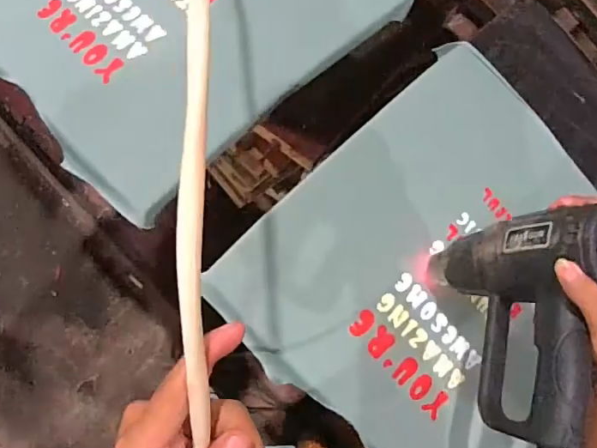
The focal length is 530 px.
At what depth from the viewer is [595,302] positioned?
1.038ft

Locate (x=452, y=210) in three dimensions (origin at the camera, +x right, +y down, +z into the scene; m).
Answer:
(0.169, -0.018, 0.567)

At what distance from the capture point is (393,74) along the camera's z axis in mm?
857

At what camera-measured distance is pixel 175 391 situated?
8.35 inches

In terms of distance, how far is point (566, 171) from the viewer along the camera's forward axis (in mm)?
612

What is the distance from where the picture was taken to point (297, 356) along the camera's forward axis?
0.500 m

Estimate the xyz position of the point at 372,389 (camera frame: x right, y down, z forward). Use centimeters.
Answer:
(7.4, 16.4, 50.7)

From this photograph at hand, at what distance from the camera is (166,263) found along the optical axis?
1.377 metres

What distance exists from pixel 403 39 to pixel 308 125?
24.4cm

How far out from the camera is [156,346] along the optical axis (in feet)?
4.437

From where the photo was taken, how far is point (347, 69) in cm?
83.6

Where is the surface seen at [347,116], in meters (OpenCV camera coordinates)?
(0.077, -0.172, 0.828)

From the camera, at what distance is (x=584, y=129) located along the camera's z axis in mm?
641
